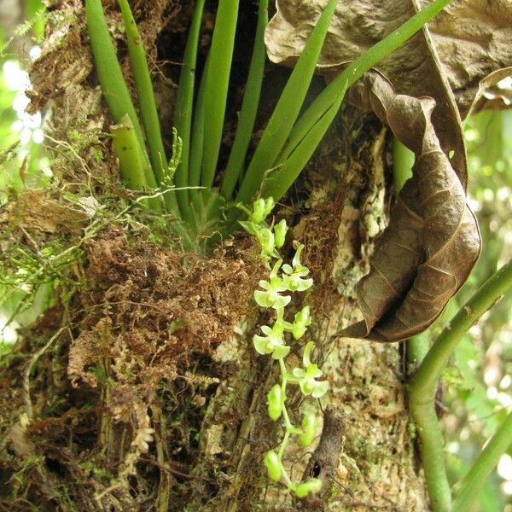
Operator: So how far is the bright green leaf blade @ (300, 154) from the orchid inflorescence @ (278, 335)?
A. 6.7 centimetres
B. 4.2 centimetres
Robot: A.
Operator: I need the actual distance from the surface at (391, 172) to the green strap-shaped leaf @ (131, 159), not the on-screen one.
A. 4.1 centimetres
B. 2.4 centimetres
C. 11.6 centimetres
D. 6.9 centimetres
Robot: C.
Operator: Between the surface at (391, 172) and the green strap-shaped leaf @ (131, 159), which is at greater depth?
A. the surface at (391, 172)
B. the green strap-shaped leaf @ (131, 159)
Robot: A.
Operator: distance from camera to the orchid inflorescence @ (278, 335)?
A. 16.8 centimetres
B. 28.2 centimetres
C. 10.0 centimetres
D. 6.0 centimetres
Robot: B.
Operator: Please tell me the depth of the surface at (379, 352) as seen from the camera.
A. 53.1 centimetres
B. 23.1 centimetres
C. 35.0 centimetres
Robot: C.
